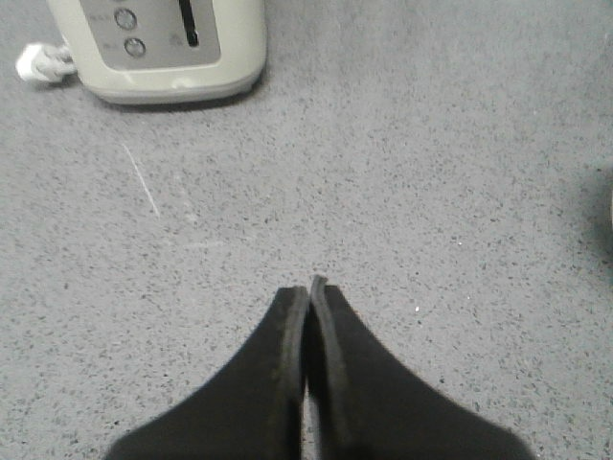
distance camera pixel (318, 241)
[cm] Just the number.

30.2

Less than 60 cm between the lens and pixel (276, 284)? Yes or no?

Yes

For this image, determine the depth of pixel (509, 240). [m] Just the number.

0.301

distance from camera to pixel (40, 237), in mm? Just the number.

307

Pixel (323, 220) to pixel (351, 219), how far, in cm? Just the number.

1.9

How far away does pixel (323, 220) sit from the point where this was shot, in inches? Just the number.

12.3

